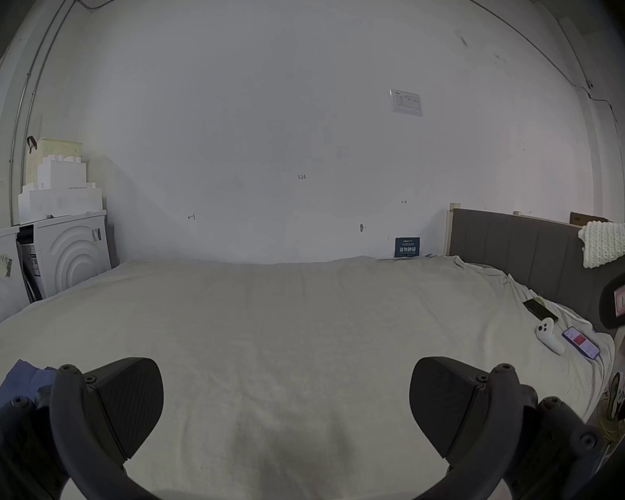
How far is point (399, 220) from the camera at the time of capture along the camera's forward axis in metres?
1.285

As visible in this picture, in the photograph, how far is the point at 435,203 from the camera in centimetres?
128.8

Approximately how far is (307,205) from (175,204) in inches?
30.34

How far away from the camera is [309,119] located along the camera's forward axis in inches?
43.82

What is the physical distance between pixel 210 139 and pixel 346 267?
39.92 inches

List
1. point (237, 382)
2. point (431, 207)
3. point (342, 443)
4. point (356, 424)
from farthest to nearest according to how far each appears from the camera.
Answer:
point (431, 207) → point (237, 382) → point (356, 424) → point (342, 443)

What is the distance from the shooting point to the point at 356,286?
0.839 metres

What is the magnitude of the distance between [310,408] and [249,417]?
10.1cm

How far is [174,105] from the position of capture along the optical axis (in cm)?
99.1

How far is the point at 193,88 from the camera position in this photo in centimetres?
98.4

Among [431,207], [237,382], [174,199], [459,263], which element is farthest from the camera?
[431,207]

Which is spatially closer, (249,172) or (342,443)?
(342,443)

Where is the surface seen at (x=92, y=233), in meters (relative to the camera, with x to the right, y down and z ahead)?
(-1.239, -0.092, 0.855)

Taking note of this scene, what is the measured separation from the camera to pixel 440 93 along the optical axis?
3.715 ft

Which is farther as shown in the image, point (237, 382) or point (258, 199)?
point (258, 199)

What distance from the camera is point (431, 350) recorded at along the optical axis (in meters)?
0.452

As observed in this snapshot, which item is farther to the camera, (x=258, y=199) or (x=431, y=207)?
(x=431, y=207)

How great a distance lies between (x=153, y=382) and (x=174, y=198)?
1336mm

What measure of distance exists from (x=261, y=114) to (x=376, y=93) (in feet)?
2.286

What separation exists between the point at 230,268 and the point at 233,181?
0.479 m

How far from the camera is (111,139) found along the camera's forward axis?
0.965 meters

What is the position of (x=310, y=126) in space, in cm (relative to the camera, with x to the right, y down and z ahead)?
(0.2, -67.9, 112.2)

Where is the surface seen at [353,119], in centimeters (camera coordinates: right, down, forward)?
(25.2, -73.6, 113.5)
